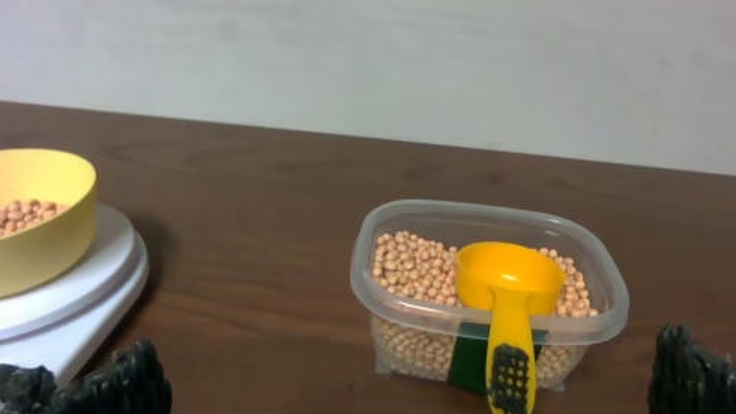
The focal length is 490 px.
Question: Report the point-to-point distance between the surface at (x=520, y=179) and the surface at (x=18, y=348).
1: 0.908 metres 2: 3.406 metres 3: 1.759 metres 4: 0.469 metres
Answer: 4

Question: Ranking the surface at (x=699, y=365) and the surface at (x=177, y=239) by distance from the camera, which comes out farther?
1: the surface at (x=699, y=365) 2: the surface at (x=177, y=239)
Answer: 2

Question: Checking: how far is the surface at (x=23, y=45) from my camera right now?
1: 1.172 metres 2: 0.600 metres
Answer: 2

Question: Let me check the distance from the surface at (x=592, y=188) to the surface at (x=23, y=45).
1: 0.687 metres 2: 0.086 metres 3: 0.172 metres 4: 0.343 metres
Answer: 1

